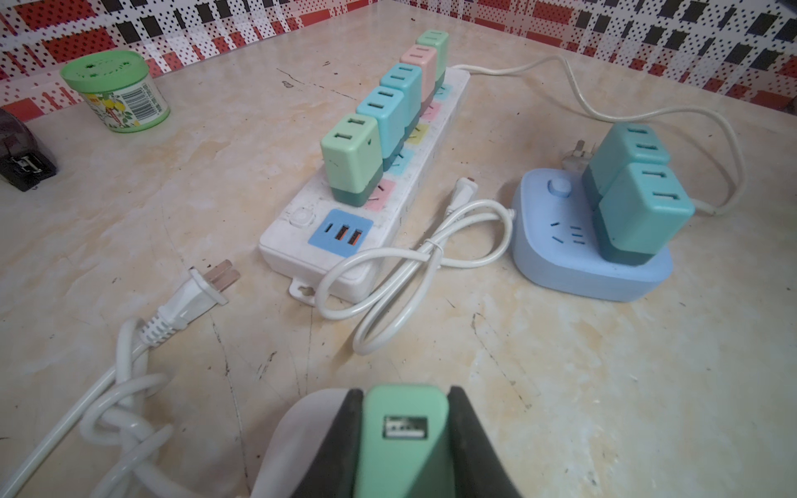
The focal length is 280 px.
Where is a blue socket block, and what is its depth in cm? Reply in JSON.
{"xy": [344, 229], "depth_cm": 19.5}
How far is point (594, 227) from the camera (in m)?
0.198
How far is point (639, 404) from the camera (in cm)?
16.2
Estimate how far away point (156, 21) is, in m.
0.406
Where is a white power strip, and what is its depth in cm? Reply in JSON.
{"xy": [300, 260], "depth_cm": 17.7}
